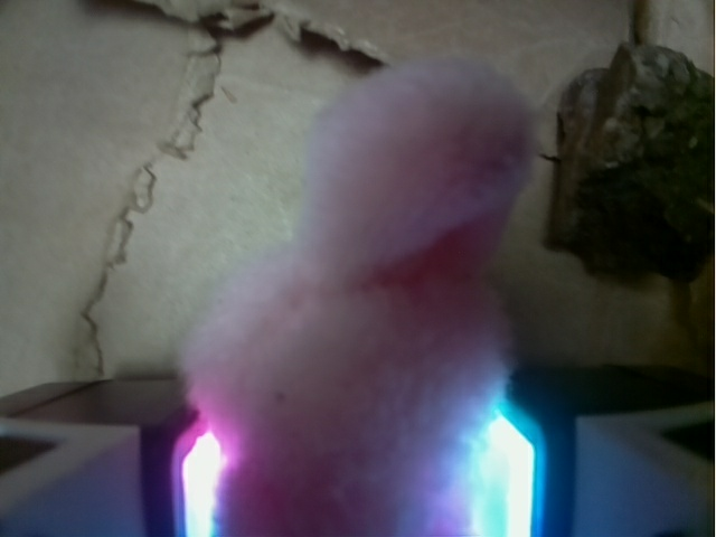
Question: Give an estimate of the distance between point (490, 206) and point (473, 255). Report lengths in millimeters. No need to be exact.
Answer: 10

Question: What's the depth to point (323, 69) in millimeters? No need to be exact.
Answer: 70

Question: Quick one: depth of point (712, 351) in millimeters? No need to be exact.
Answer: 60

